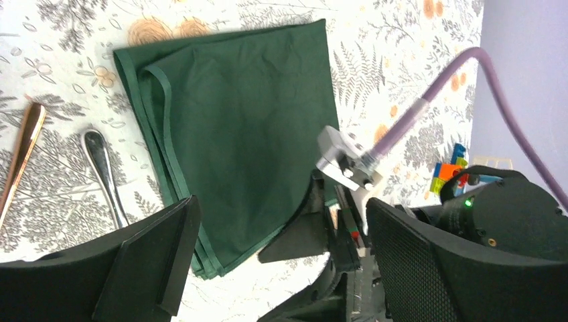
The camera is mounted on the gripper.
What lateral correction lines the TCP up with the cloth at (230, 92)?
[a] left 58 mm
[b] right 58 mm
[a]

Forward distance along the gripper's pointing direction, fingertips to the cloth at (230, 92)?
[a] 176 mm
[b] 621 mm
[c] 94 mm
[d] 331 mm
[a]

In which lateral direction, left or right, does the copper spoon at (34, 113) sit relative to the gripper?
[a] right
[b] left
[b]

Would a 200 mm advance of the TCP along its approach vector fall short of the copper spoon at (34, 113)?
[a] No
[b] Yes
[a]

